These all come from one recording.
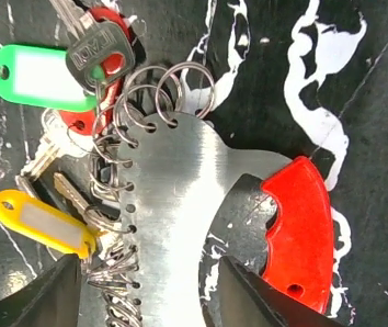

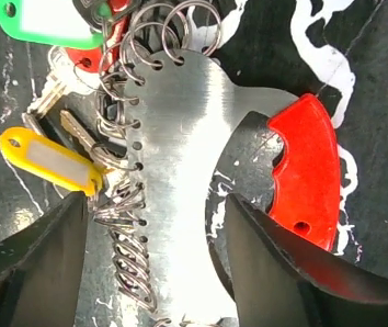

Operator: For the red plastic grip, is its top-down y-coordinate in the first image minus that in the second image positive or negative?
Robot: positive
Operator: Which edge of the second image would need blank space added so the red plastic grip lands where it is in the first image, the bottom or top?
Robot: top
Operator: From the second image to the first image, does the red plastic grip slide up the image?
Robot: no
